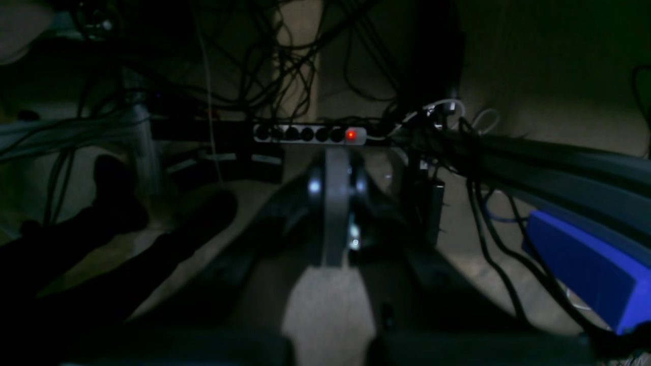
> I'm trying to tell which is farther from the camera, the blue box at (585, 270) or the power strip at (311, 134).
power strip
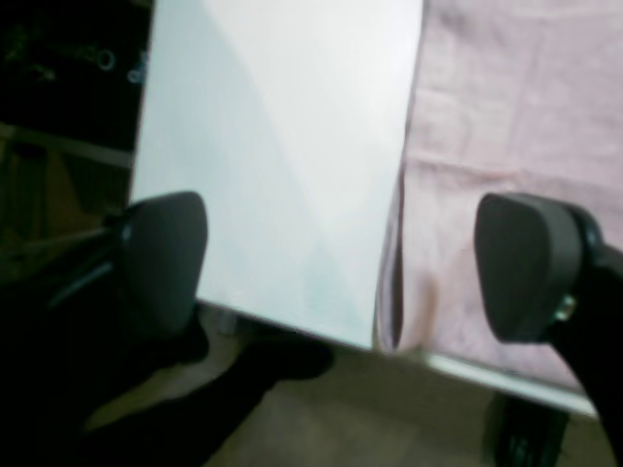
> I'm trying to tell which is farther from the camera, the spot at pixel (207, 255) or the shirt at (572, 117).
spot at pixel (207, 255)
